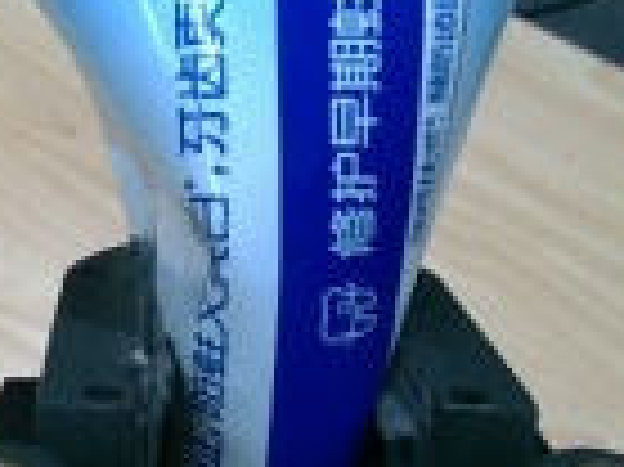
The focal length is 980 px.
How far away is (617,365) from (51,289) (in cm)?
18.2

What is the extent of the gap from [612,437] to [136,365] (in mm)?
252

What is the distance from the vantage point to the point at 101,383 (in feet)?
0.252

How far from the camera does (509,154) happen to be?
0.376 m

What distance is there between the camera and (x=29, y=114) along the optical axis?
0.362 metres

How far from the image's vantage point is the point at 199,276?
0.078 metres

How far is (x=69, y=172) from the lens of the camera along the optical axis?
34.6 cm

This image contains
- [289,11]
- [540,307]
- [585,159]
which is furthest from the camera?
[585,159]

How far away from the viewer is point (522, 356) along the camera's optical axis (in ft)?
1.045

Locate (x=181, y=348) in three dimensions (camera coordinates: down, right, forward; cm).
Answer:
(1.0, -1.1, 8.1)

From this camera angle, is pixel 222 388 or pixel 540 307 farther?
pixel 540 307

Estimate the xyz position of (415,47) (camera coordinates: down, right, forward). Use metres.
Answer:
(-0.013, 0.007, 0.074)

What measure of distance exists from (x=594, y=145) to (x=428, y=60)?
1.059 feet

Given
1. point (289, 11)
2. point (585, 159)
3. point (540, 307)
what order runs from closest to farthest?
point (289, 11)
point (540, 307)
point (585, 159)

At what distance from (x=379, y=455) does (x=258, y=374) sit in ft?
0.043

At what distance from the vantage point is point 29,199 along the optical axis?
1.102 feet

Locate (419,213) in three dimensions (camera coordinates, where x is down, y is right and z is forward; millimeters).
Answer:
(-1, 8, 79)

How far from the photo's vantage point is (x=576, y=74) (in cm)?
40.9

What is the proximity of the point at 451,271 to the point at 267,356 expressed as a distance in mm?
264

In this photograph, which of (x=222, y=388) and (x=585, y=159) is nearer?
(x=222, y=388)

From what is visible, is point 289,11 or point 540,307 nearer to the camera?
point 289,11

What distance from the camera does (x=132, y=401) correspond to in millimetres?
75

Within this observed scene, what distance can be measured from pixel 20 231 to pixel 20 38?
0.336 feet
